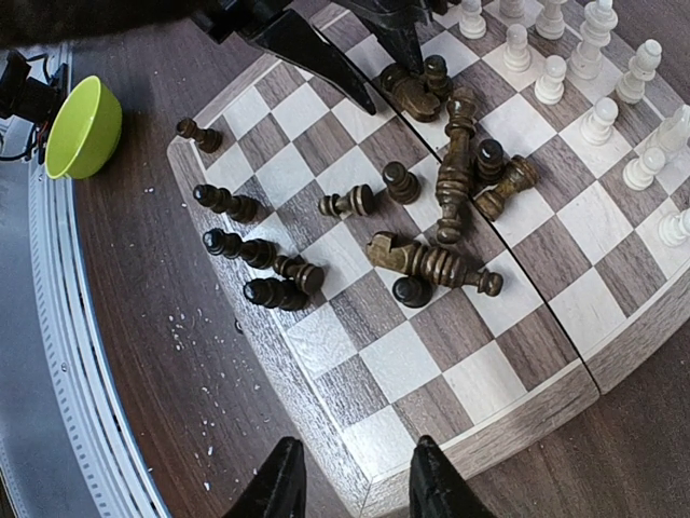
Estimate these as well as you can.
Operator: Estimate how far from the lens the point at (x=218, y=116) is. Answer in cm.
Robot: 24 cm
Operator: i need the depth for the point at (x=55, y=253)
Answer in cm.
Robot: 34 cm
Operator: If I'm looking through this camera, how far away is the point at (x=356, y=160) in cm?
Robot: 19 cm
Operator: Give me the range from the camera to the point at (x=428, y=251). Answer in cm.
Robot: 16 cm
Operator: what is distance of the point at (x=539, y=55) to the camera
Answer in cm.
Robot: 17 cm
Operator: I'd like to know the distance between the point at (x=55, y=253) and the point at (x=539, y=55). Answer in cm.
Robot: 50 cm
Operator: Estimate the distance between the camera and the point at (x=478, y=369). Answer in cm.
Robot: 16 cm
